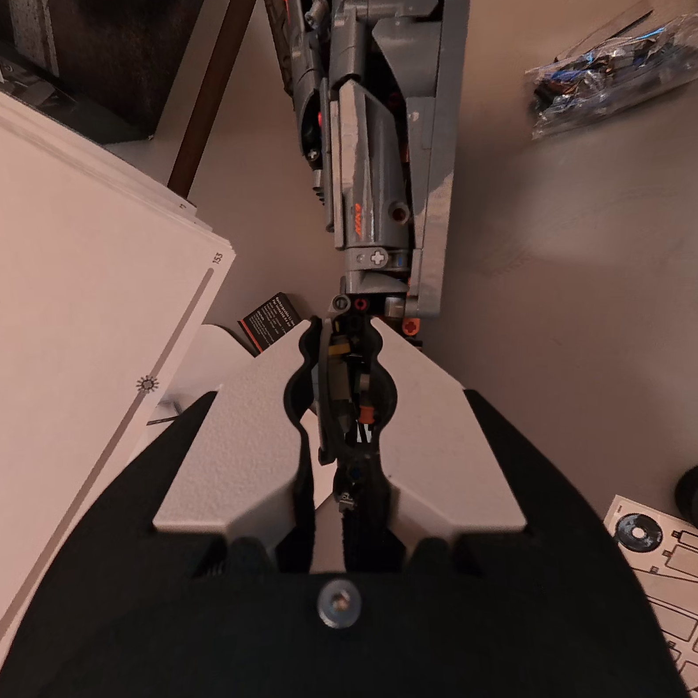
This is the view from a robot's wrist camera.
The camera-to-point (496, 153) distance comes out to 22.5 cm.
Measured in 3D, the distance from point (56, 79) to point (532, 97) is 28.2 cm.
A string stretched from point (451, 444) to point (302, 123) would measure 14.8 cm.
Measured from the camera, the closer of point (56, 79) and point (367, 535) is point (367, 535).
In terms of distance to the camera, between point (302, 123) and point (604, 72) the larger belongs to point (604, 72).
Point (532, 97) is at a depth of 21.8 cm.
